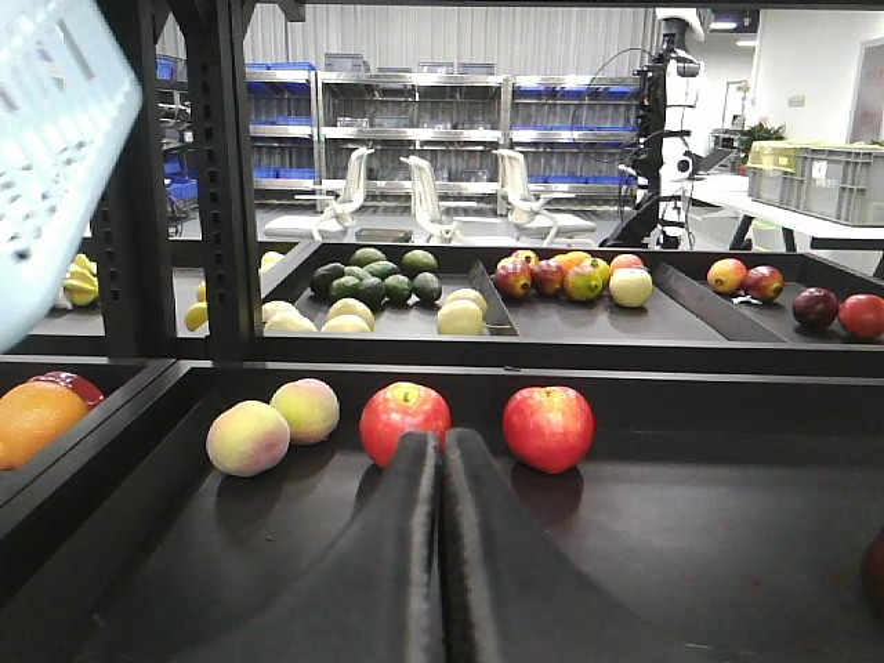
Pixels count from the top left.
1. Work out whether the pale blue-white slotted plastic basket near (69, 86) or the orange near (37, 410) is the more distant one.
The orange
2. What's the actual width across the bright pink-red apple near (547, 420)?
About 0.095 m
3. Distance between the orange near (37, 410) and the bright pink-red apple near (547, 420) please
About 0.508 m
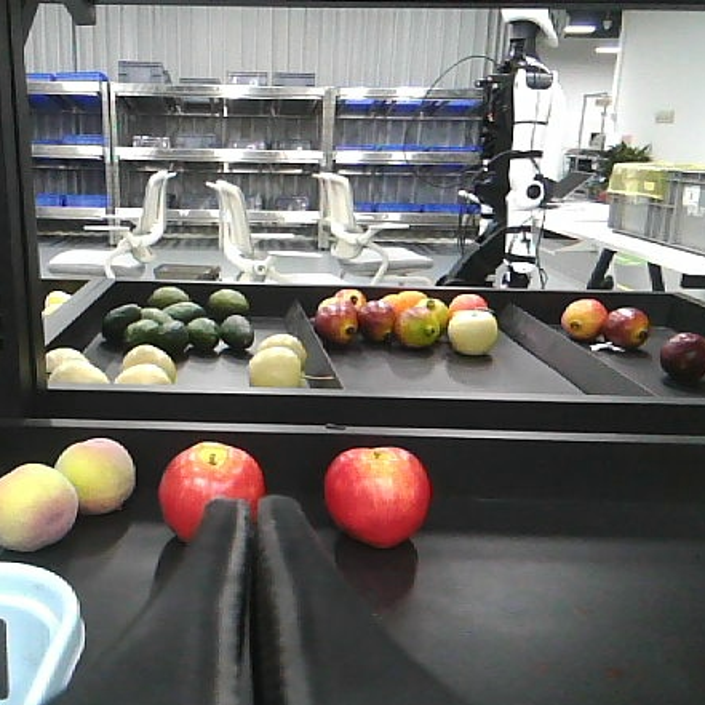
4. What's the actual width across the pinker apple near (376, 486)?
About 0.095 m
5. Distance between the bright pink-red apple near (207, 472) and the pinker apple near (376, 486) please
About 0.151 m
